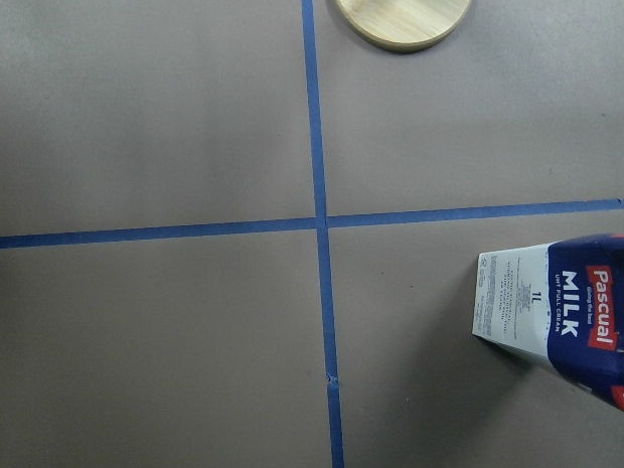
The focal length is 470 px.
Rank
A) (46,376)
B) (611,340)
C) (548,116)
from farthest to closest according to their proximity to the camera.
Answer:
(548,116) → (46,376) → (611,340)

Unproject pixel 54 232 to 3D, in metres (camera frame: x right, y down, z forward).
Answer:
(-0.216, -0.001, 0.394)

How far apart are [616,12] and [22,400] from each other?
0.617 metres

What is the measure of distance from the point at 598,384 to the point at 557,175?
0.216m

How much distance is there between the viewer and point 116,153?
15.74 inches

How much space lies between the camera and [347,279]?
39.9 cm

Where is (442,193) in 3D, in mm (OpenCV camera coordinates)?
(113, -35, 406)

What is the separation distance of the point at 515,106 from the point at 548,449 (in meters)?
0.297

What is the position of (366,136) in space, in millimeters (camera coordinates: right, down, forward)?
(48, -85, 408)

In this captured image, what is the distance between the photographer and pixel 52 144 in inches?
15.70

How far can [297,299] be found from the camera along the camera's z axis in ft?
1.299

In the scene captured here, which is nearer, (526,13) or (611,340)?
(611,340)

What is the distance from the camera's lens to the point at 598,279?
10.14 inches

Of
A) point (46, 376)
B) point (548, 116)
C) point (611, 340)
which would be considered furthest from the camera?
point (548, 116)

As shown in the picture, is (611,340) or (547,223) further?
(547,223)

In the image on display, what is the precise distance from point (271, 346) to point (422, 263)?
0.147 metres

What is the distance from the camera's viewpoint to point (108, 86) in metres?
0.404

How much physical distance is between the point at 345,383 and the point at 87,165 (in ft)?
0.939

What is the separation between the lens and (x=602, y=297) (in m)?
0.255

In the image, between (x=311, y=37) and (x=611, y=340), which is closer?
(x=611, y=340)

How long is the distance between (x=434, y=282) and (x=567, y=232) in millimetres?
125

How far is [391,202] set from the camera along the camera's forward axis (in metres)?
0.404

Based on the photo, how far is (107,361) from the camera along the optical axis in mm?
387
